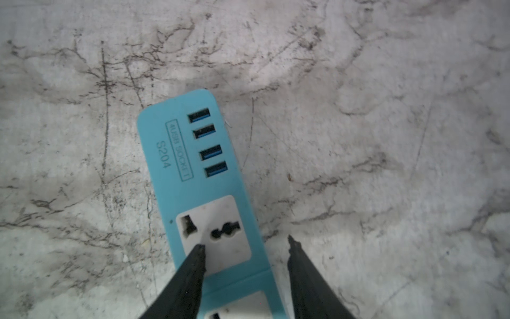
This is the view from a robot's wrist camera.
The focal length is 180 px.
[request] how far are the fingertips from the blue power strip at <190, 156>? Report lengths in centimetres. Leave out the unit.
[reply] 6.2
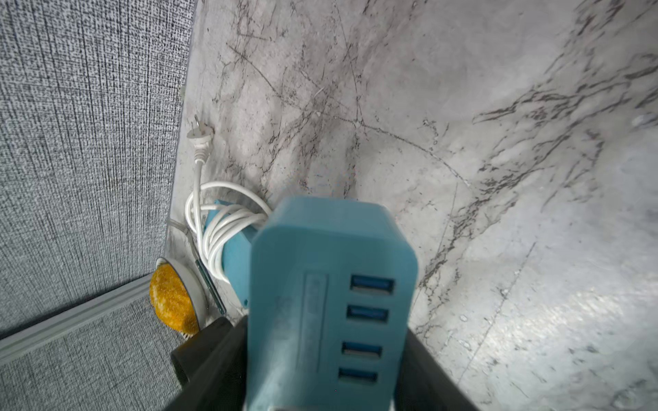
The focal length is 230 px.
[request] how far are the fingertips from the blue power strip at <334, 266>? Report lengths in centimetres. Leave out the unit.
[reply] 4.0
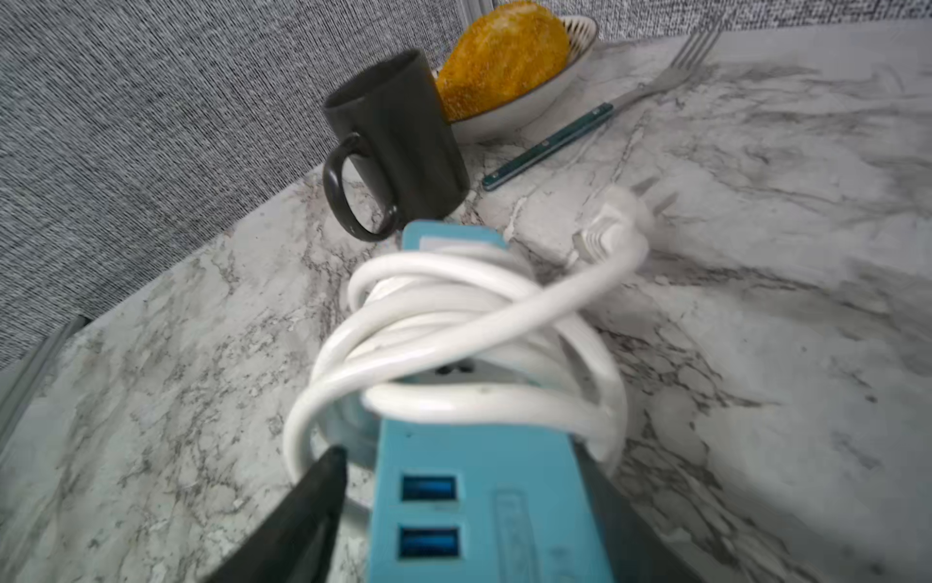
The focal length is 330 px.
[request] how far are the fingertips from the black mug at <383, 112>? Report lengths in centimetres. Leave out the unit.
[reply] 20.3
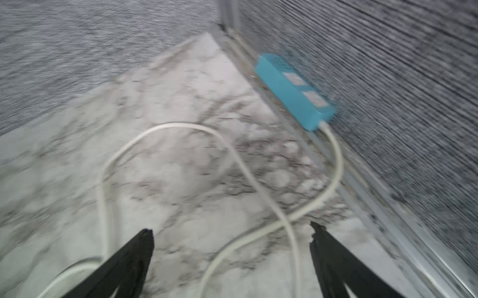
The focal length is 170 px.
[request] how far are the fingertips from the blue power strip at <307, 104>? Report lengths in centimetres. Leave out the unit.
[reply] 22.5
